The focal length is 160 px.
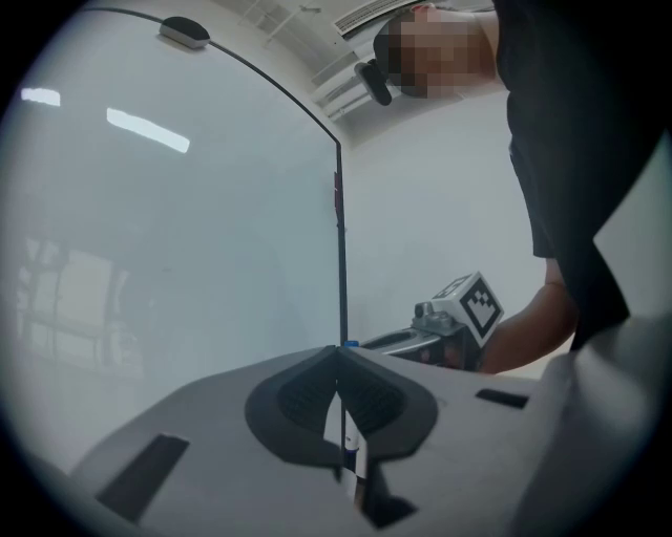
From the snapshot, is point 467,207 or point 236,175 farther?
point 467,207

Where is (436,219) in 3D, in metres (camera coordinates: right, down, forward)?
(0.535, -0.261, 0.739)

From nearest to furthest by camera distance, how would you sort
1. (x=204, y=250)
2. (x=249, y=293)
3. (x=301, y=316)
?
1. (x=204, y=250)
2. (x=249, y=293)
3. (x=301, y=316)

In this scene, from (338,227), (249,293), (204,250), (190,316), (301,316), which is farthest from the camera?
(338,227)

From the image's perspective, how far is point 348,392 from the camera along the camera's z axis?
87 millimetres

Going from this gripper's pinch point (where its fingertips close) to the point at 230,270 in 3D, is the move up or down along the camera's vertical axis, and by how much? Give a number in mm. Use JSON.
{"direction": "up", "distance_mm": 52}

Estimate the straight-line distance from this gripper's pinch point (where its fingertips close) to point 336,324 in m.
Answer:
0.17

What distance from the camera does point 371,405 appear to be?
0.07 metres

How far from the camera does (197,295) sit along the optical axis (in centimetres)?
12.6

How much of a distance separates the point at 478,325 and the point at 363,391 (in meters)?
0.16

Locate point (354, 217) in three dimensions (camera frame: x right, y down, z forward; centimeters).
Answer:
(12.5, -34.0, 101.5)

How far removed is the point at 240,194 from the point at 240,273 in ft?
0.34

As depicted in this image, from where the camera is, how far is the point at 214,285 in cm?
14.1

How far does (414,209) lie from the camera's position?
2.682 feet

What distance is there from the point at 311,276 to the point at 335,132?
1.37 metres

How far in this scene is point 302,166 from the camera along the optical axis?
11.00 inches

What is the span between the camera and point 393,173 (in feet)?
3.11

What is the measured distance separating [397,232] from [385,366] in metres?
0.87

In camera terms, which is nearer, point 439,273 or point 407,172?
point 439,273

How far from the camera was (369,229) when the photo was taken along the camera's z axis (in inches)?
37.17

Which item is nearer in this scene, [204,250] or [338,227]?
[204,250]

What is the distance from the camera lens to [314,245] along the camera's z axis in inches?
10.57

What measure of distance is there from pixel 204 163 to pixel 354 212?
3.181ft

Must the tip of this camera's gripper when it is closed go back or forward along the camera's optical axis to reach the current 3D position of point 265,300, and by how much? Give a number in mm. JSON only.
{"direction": "forward", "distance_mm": 75}

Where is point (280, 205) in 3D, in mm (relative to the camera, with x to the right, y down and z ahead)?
(-84, -98, 227)

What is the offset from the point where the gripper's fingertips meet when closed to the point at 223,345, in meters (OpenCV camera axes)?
(-0.125, 0.027, 0.025)

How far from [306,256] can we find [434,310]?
0.679ft
